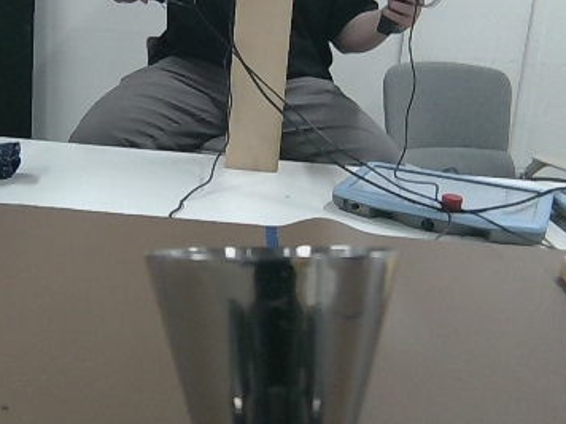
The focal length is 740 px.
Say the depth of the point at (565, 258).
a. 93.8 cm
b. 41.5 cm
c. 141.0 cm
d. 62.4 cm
d
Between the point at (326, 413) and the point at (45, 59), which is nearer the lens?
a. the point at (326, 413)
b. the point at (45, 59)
a
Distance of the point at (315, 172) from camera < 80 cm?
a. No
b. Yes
a
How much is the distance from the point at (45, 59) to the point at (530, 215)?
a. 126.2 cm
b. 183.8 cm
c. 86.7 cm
b
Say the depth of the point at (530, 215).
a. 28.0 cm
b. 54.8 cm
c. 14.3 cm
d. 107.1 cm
d
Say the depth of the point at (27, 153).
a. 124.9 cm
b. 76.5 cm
a
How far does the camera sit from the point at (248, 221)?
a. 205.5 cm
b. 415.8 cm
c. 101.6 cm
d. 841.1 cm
c
